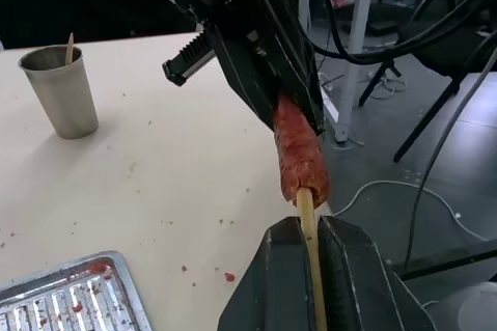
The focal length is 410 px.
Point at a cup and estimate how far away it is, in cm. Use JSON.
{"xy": [60, 93], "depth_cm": 41.6}
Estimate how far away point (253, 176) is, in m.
0.397
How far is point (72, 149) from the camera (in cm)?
43.8
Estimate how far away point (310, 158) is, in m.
0.134
